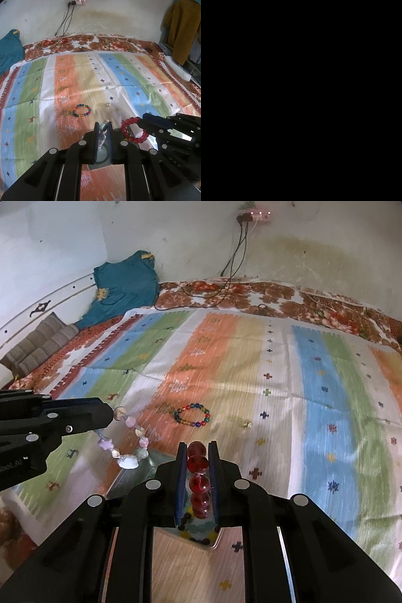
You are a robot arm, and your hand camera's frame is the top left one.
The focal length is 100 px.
Checking: how far is the striped cloth at (132, 80) from my camera right now?
(1) 39 inches
(2) 20 inches
2
Camera distance of the spot at pixel (168, 43)?
(1) 120 inches
(2) 18 inches
(3) 34 inches
(4) 64 inches
3
How much distance separates the camera from the spot at pixel (112, 30)?
(1) 154 inches
(2) 33 inches
(3) 15 inches
(4) 71 inches
2
